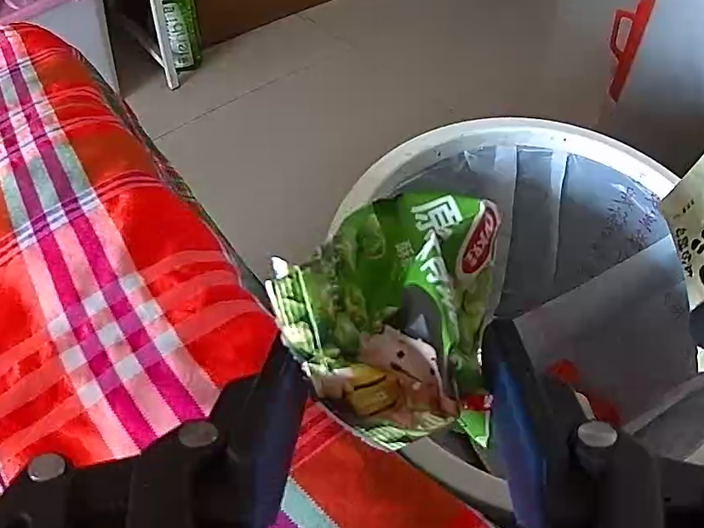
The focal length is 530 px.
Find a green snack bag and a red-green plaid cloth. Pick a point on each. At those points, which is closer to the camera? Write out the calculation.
Green snack bag: at (385, 313), depth ≈ 10.3 cm
Red-green plaid cloth: at (44, 290), depth ≈ 16.8 cm
Depths: 10.3 < 16.8
Answer: green snack bag
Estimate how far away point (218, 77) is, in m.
1.118
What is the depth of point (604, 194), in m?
0.334
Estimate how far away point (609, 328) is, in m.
0.355
